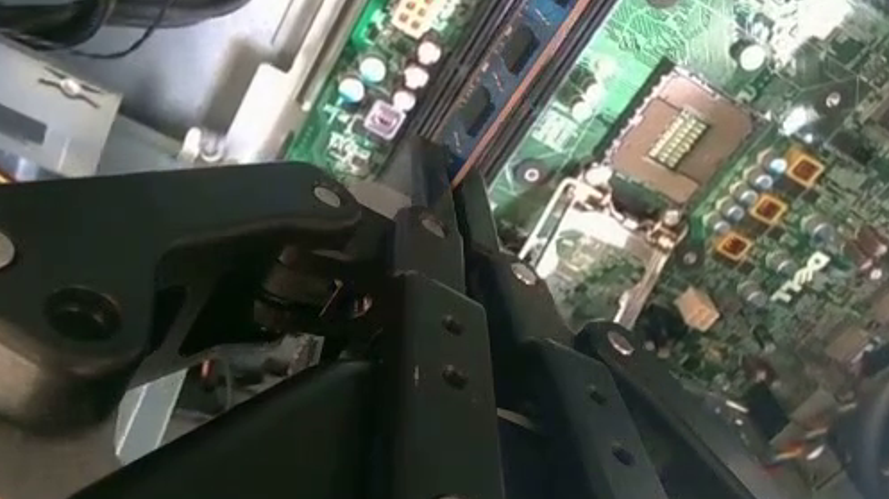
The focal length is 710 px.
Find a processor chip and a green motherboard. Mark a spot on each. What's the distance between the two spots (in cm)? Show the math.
Processor chip: at (687, 127), depth ~ 24.5 cm
Green motherboard: at (743, 179), depth ~ 25.5 cm
Offset across the image ~ 3.0 cm
Depth offset = 25.5 - 24.5 = 1.0 cm
Distance = sqrt(offset across the image**2 + depth offset**2) = sqrt(3.0**2 + 1.0**2) = 3.2 cm
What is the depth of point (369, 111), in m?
0.233
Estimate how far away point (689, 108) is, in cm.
24.0
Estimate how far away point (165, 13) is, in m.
0.226
